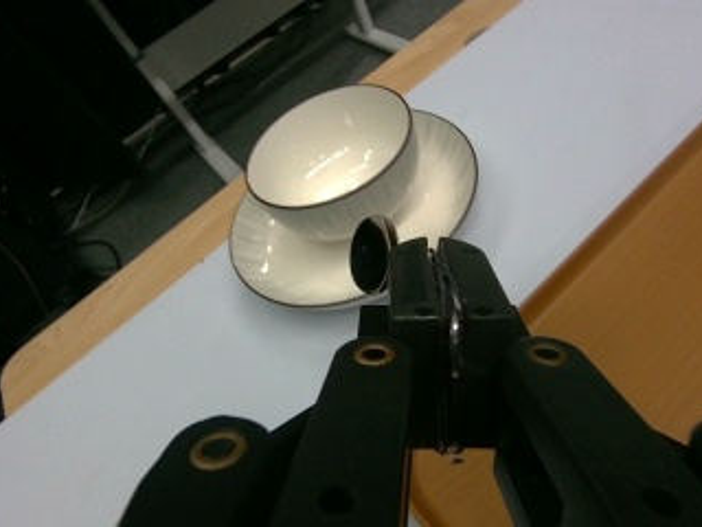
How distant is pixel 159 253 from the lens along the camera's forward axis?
46.0 cm

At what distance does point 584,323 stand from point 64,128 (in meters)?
1.729

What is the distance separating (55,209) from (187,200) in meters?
0.638

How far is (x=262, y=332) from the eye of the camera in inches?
12.90

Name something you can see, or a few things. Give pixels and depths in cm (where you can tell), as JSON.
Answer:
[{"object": "white bowl", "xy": [330, 154], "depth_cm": 35.1}, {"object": "white saucer", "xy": [437, 189], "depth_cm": 33.3}, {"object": "small metal spoon", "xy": [374, 255]}]

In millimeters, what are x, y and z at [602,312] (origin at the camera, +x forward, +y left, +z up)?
(240, -132, -26)

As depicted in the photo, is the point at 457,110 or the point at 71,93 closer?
the point at 457,110

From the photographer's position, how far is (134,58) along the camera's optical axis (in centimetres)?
151.8

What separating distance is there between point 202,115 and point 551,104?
6.096 ft

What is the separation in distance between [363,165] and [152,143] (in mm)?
1876

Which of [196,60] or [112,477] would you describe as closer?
[112,477]

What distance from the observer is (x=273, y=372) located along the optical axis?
0.306m

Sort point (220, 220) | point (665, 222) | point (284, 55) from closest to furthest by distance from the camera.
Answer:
point (665, 222)
point (220, 220)
point (284, 55)

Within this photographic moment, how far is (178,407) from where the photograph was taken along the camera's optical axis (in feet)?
1.043

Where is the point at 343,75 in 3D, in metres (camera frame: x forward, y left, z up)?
(1.767, 0.025, 0.694)

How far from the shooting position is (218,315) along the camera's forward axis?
1.163 feet

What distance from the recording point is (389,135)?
0.322m

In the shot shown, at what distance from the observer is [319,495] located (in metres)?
0.050
